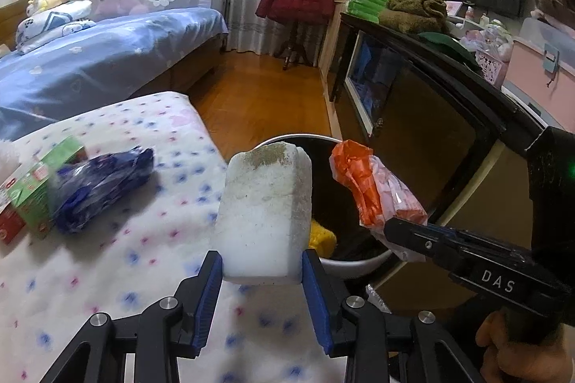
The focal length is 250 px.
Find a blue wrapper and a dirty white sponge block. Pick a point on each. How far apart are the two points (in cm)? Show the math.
Blue wrapper: at (85, 188), depth ≈ 14.7 cm
Dirty white sponge block: at (263, 222), depth ≈ 12.3 cm
Offset across the image ≈ 12.9 cm
Depth offset = 14.7 - 12.3 = 2.4 cm
Distance = √(offset across the image² + depth offset²) = √(12.9² + 2.4²) = 13.1 cm
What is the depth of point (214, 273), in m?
0.103
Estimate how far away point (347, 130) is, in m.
0.939
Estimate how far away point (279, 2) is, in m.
1.528
